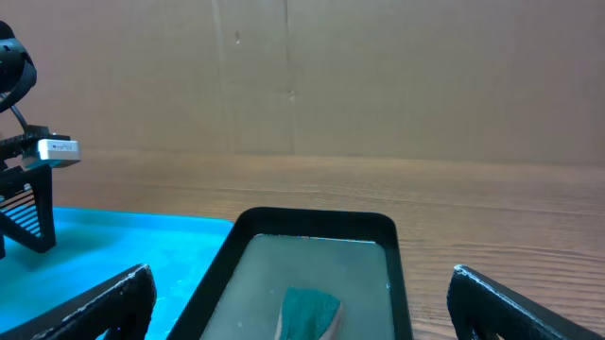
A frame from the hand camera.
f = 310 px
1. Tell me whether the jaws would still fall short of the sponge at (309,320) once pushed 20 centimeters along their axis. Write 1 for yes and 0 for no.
0
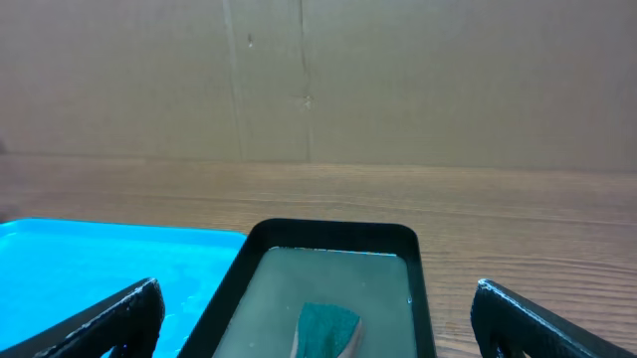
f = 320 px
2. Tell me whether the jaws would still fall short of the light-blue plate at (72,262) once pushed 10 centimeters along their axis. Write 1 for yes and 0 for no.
1
